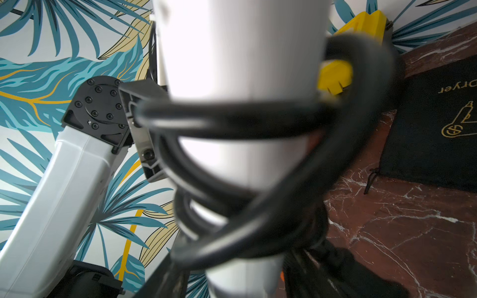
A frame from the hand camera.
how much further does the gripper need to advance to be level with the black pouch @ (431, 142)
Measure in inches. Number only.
8.6
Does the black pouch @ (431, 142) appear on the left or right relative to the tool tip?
right
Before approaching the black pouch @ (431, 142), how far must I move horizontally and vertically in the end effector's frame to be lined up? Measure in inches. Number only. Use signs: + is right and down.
[14.1, 1.7]
